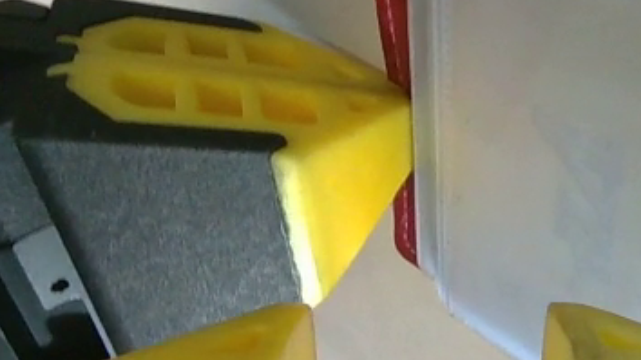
how much up/down does the arm need to go, in the tool frame, to face the top sleeve at 623,85 straight on
Report lengths in centimetres.
Answer:
3.0 centimeters up
How far ahead, along the approach direction, is the top sleeve at 623,85 from the gripper fingers, in centimetres?
Answer:
Around 1.5 centimeters
For alignment with the top sleeve at 623,85, what lateral step should the arm take, in centimetres?
Answer:
2.5 centimeters right
